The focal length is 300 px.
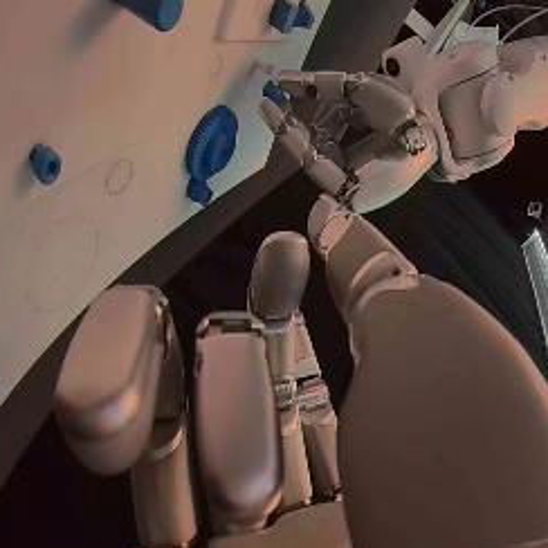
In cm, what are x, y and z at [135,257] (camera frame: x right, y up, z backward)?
(-13.5, 1.5, -28.9)

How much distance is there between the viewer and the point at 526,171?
215.3 cm

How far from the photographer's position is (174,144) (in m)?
0.25

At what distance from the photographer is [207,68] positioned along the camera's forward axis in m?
0.23

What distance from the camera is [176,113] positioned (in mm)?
231

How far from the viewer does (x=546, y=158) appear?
6.554 ft

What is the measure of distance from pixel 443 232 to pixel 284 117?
1588 millimetres

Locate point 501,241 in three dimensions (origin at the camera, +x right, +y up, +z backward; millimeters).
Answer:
(1902, 282, -2064)

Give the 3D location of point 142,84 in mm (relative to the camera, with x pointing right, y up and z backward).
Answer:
(-91, 99, -185)

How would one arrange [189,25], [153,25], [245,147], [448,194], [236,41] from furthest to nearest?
1. [448,194]
2. [245,147]
3. [236,41]
4. [189,25]
5. [153,25]

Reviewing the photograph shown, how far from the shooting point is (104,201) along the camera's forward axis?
0.21m

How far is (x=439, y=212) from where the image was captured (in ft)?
5.42

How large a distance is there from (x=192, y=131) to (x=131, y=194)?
2.69 inches

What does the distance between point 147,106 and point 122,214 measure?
0.243ft

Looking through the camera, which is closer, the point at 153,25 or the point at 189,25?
the point at 153,25

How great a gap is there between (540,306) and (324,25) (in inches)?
100.32

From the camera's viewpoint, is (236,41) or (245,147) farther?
(245,147)

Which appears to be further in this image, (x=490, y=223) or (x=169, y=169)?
(x=490, y=223)

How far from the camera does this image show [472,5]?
1.10 metres

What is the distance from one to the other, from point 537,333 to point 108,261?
2.41 metres

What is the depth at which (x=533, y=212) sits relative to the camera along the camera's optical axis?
7.282 ft

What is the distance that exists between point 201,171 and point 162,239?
0.08 meters

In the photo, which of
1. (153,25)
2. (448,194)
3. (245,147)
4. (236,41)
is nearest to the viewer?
(153,25)
